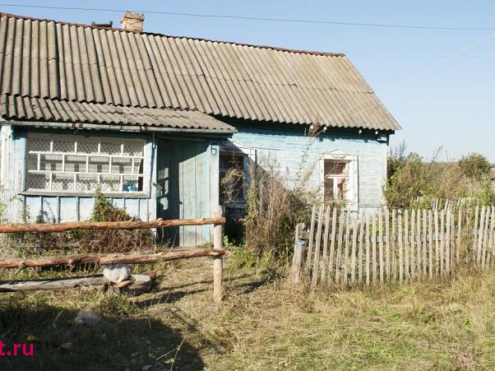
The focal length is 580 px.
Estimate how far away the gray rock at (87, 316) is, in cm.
639.8
